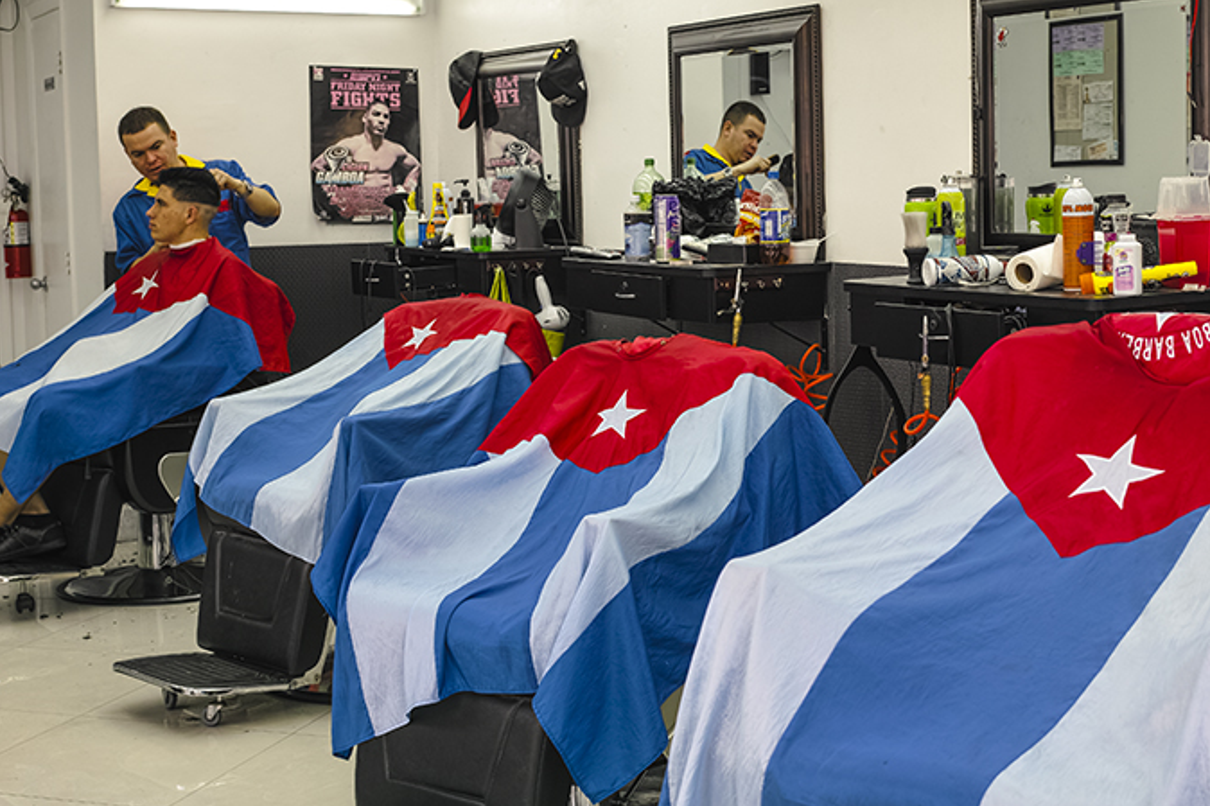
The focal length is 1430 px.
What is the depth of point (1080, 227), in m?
3.275
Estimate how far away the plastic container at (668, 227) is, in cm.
460.5
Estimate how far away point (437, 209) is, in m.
6.037
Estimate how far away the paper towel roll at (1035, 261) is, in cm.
333.0
